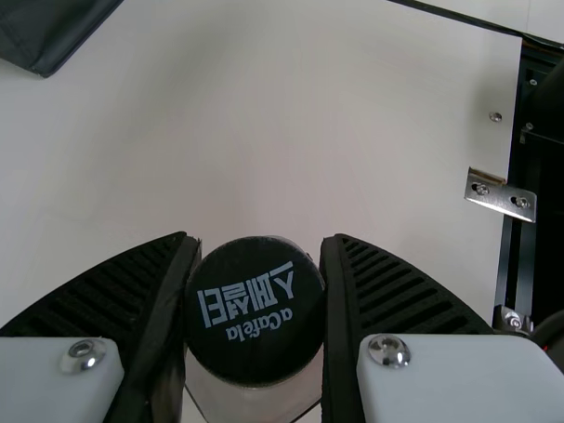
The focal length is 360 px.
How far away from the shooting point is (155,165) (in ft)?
1.102

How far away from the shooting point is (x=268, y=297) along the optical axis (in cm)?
9.9

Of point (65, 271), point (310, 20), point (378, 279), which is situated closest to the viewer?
point (378, 279)

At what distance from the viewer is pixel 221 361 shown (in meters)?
0.092

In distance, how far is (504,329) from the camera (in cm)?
29.3

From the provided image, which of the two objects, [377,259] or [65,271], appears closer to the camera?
[377,259]

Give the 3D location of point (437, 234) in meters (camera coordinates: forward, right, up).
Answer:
(0.325, 0.140, -0.021)

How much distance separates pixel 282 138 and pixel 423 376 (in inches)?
12.32

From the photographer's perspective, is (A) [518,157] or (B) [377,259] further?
(A) [518,157]

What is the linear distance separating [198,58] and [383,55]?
21.1 cm

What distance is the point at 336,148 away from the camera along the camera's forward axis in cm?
35.7

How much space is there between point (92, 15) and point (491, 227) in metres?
0.473

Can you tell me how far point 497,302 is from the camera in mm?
302

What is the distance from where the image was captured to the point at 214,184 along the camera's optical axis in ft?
1.087

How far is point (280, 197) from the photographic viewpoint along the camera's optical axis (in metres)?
0.330

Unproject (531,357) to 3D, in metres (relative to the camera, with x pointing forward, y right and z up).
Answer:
(0.065, 0.046, -0.027)

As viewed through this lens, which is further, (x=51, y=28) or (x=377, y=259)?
(x=51, y=28)

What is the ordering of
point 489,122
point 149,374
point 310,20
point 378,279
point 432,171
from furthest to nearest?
point 310,20 > point 489,122 > point 432,171 > point 378,279 > point 149,374

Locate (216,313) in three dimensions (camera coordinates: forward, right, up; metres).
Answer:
(0.096, -0.018, -0.027)

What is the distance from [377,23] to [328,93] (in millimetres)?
134

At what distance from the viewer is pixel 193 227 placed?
313mm

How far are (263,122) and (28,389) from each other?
32.7 cm

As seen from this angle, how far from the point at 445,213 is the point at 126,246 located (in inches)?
11.19
